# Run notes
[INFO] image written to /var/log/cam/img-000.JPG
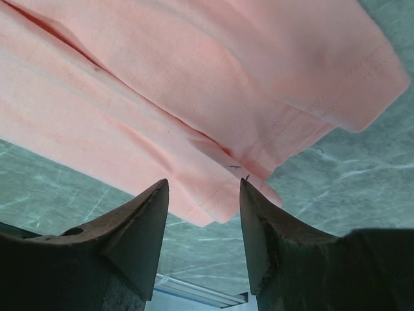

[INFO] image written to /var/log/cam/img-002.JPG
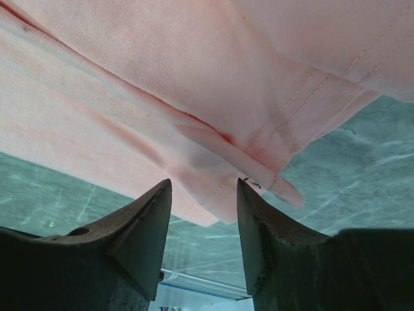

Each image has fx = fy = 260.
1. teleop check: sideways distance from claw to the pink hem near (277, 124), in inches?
right: 1.5
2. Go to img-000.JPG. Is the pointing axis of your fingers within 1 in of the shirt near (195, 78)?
No.
